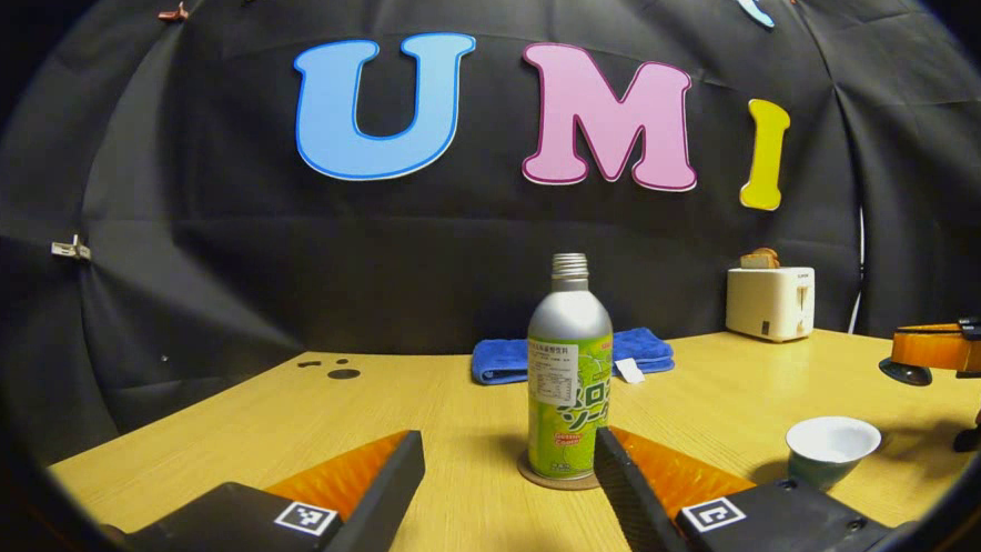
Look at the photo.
Q: With respect to the round brown coaster near (574, 484), what is the relative position of the blue cloth near (499, 354) along the camera's left/right, up/down and forward/back axes?
(A) 2.4 in left, 1.4 in down and 12.8 in forward
(B) 2.4 in left, 1.4 in up and 12.8 in forward
(C) 2.4 in right, 1.4 in down and 12.8 in forward
(D) 2.4 in right, 1.4 in up and 12.8 in forward
A: B
Q: Which way, closer to the camera or farther from it, must the bottle be carried to arrive at the blue cloth near (499, 354)?
(A) closer
(B) farther
A: B
Q: Up or down in the image: which way must the white toaster move to reach the round brown coaster near (574, 484)?
(A) up
(B) down
A: B
Q: Is the white toaster a place that the round brown coaster near (574, 484) reaches by moving closer to the camera or farther from the camera?
(A) closer
(B) farther
A: B
Q: Using the white toaster as the anchor, say whether the round brown coaster near (574, 484) is right or left of it in the image.
(A) left
(B) right
A: A
Q: For the bottle to end up at the white toaster, does it shift right or left?
(A) left
(B) right
A: B
Q: Is the bottle too wide for a parallel gripper with a 1 in stroke?
(A) No
(B) Yes
A: B
